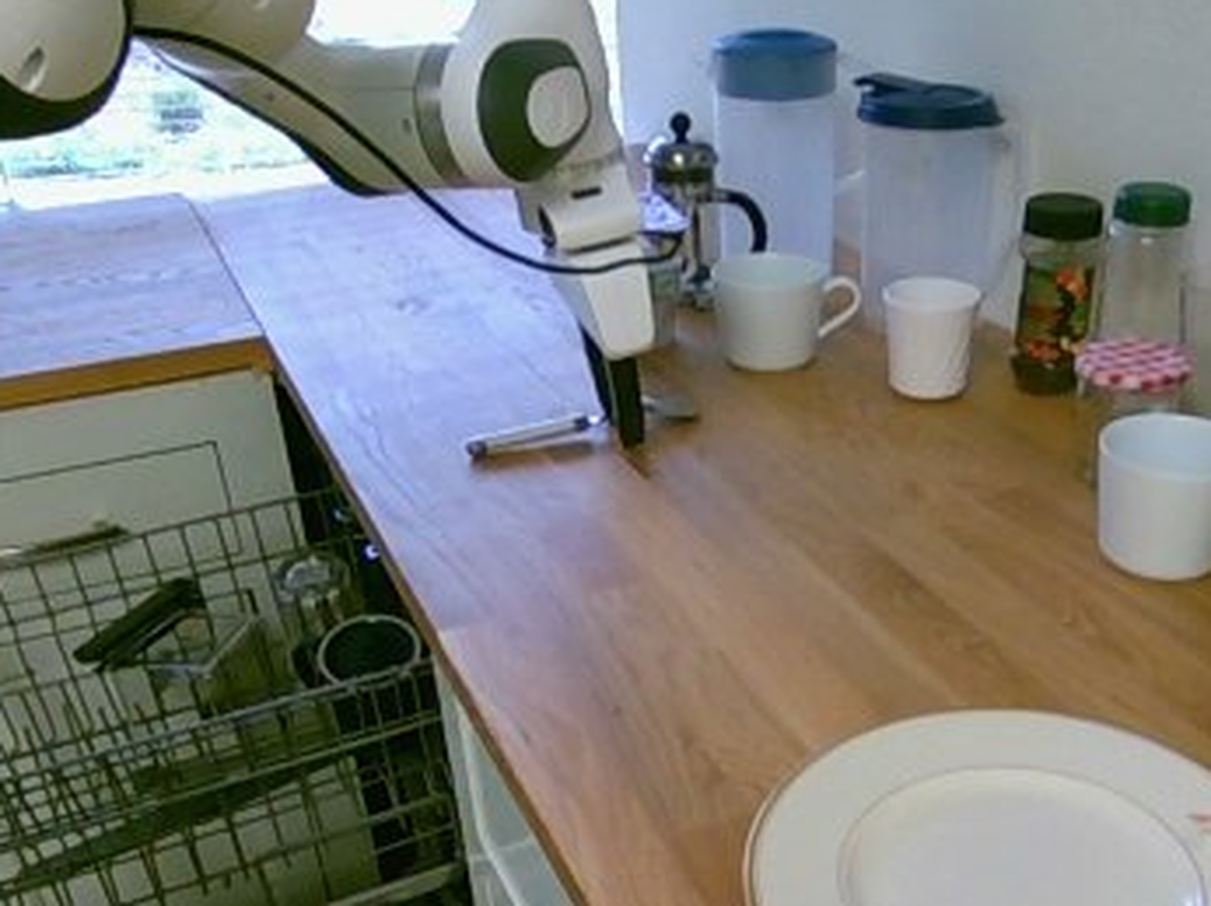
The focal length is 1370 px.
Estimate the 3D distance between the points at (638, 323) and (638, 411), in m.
0.102
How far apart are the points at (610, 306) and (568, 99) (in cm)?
13.6
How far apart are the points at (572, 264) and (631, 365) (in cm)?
10.3
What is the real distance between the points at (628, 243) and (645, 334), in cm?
6.3
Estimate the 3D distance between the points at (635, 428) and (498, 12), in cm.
30.9
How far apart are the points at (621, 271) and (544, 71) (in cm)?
13.9
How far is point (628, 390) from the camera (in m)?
1.037
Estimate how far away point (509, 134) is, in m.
0.851
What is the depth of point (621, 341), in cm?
96.4
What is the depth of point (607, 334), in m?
0.959
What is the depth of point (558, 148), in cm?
88.1
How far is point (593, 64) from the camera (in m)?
0.930
